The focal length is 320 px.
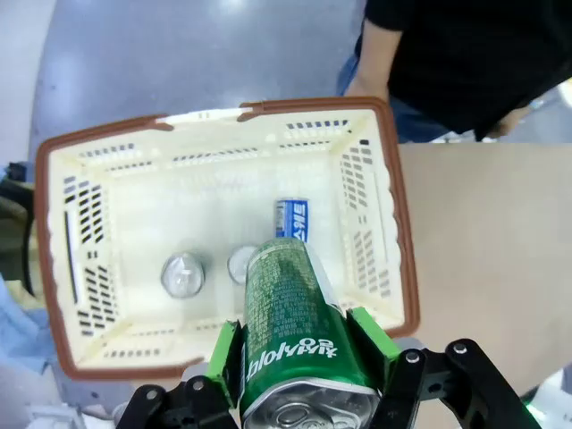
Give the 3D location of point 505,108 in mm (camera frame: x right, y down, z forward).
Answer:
(464, -269, 565)

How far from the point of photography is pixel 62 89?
48.30 inches

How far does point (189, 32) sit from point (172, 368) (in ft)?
5.081

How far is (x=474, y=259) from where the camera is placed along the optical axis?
0.570m

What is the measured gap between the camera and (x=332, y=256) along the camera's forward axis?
0.503m

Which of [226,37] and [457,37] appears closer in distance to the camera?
[457,37]

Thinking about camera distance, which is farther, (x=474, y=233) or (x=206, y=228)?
(x=474, y=233)

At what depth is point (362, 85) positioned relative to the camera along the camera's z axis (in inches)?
23.76

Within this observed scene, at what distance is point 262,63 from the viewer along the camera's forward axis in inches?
53.21

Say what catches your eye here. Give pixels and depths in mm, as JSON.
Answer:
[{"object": "blue can", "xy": [292, 219], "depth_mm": 435}, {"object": "green can", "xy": [295, 335], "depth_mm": 114}, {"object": "open Shopping basket", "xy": [393, 224], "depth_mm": 327}]

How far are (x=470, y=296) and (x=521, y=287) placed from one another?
0.536ft

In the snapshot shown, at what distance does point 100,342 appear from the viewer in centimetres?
34.1

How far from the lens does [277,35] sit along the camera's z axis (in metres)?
1.362

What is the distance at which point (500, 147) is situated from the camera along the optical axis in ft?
1.927

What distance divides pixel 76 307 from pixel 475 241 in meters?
0.667

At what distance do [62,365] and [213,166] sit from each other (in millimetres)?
347

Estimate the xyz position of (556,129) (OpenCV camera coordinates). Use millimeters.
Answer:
(1300, -507, 1161)

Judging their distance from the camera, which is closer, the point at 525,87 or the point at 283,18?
the point at 525,87
